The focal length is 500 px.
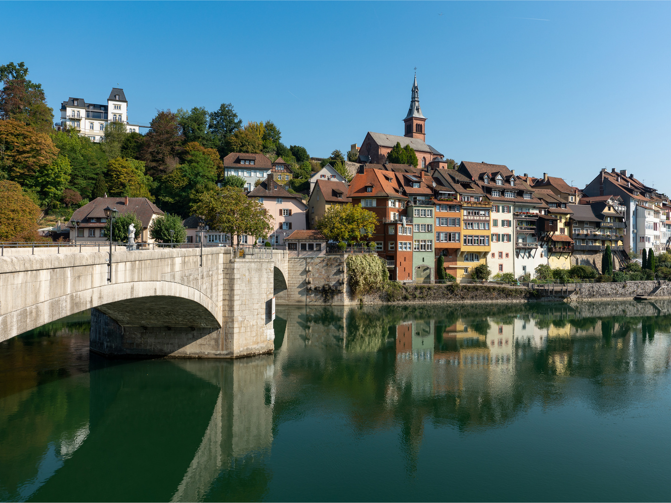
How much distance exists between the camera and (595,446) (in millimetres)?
19544

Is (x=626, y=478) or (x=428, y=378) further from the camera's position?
(x=428, y=378)

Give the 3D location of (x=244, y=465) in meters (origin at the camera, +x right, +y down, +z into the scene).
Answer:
(-3.27, 7.69, 18.09)

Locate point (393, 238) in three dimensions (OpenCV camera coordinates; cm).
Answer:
(687, -153, 5995)

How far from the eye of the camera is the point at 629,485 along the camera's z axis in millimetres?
16578

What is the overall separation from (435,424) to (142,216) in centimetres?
4816

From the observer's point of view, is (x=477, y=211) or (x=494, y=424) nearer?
(x=494, y=424)

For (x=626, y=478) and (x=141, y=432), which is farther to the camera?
(x=141, y=432)

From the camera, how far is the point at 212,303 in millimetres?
27398

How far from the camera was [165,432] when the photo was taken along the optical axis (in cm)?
2107

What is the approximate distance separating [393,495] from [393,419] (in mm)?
6342

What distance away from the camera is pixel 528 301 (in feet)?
202

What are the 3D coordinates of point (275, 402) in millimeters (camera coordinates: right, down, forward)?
(-2872, 7264, 24196)

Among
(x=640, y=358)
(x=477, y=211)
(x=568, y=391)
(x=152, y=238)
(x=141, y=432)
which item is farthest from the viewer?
(x=477, y=211)

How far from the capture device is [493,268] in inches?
2688

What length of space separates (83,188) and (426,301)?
46.2 m

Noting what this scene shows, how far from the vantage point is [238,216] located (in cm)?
5430

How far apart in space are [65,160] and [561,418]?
60623 millimetres

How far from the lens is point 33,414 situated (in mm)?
21573

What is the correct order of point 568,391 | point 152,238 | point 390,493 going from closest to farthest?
point 390,493
point 568,391
point 152,238

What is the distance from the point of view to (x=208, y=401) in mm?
24488

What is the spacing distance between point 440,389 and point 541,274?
1928 inches

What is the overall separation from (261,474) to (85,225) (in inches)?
1882
